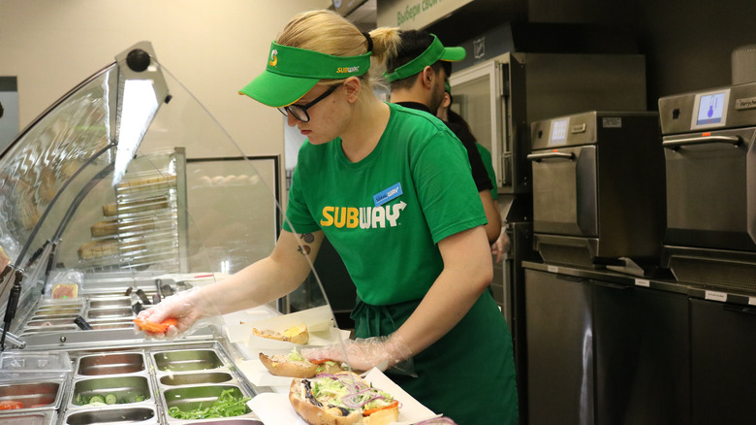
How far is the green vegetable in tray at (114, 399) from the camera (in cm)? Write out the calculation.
Edge pixels: (75, 400), (144, 396)
Actual size ≈ 16.8 cm
Apparent size = √((144 - 75)² + (400 - 396)²) = 69 px
Focal length ≈ 680 px
Depth = focal length × actual size / apparent size = 680 × 16.8 / 69 = 165.6 cm
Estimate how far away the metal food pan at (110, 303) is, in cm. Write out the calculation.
Edge pixels: (89, 303), (130, 301)
Actual size ≈ 19.0 cm
Apparent size = √((130 - 89)² + (303 - 301)²) = 41 px
Depth = focal length × actual size / apparent size = 680 × 19.0 / 41 = 315.1 cm
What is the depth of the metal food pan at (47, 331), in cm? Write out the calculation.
Edge pixels: (21, 333), (78, 327)
Actual size ≈ 19.7 cm
Apparent size = √((78 - 21)² + (333 - 327)²) = 57 px
Depth = focal length × actual size / apparent size = 680 × 19.7 / 57 = 235.0 cm
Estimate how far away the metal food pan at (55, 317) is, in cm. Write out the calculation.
Edge pixels: (32, 317), (77, 316)
Actual size ≈ 16.9 cm
Apparent size = √((77 - 32)² + (317 - 316)²) = 45 px
Depth = focal length × actual size / apparent size = 680 × 16.9 / 45 = 255.4 cm
